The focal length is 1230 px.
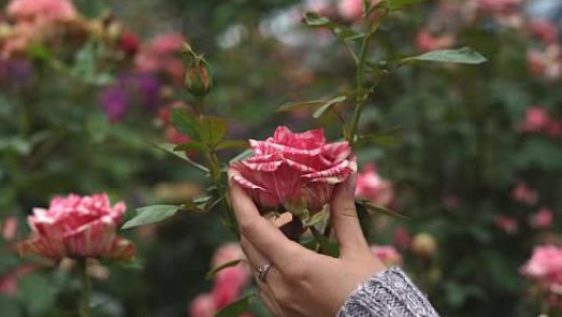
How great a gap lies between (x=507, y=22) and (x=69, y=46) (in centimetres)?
109

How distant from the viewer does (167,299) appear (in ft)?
9.69

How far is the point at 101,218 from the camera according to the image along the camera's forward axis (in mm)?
1312

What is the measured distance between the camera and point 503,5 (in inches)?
100

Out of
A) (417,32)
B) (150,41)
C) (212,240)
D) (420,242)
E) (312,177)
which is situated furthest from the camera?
(150,41)

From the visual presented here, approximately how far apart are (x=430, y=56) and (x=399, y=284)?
0.79 feet

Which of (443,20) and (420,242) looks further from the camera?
(443,20)

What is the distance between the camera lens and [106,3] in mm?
2480

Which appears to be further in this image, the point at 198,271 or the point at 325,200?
the point at 198,271

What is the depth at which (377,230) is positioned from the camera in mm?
2190

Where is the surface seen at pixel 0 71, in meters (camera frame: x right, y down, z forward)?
(-0.57, -0.18, 2.48)

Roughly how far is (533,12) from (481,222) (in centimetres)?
161

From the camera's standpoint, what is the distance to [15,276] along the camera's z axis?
7.21ft

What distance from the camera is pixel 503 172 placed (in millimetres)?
2411

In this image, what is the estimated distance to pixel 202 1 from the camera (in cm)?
374

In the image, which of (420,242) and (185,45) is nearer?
(185,45)

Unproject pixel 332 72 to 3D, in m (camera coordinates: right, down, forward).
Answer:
(0.13, -0.22, 3.15)

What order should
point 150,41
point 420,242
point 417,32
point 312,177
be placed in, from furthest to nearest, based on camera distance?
point 150,41
point 417,32
point 420,242
point 312,177

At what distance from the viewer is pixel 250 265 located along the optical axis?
1.05 m

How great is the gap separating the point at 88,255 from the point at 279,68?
2086 millimetres

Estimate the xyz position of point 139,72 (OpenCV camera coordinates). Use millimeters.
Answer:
(-322, -195, 2786)

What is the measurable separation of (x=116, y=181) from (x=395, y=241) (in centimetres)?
76

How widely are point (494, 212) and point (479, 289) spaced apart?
0.23 m
